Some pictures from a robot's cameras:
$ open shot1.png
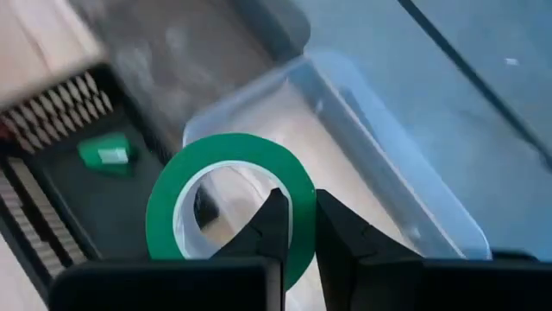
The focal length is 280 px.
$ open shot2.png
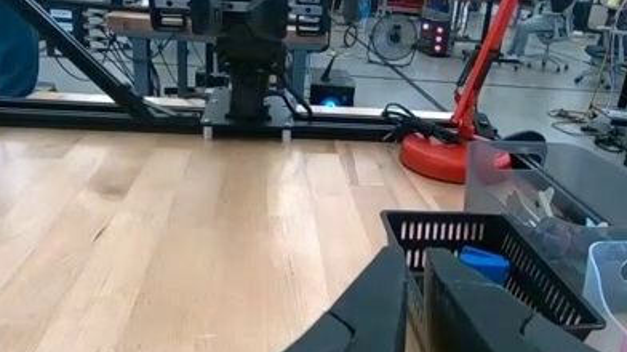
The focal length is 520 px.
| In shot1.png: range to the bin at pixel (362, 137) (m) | 0.261 |
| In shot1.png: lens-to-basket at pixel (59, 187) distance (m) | 0.236 |
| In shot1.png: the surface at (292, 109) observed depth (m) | 0.286 |
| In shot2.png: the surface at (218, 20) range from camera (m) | 0.545 |
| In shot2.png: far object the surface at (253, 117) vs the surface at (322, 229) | surface at (253, 117) |
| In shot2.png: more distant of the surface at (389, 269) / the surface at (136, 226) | surface at (136, 226) |
